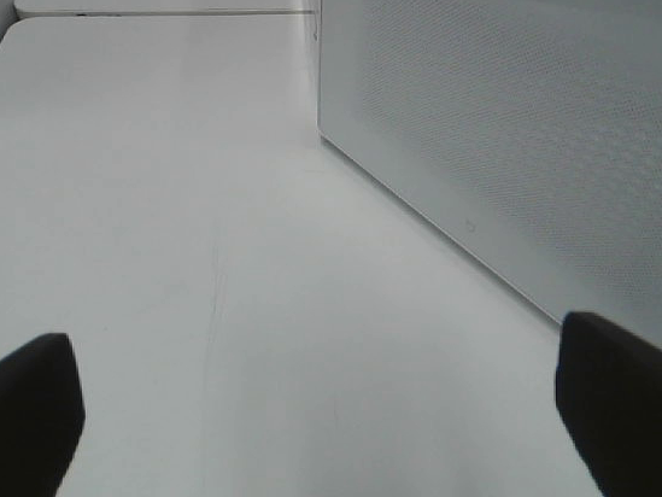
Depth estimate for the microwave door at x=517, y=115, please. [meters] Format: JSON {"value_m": 0.357}
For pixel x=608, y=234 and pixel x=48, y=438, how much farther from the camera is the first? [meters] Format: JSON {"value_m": 0.240}
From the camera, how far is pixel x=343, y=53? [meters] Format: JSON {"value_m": 0.459}
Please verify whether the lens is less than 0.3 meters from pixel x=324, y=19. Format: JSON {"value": false}
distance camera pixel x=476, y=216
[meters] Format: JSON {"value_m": 0.435}
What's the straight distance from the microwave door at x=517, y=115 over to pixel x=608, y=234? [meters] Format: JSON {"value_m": 0.087}
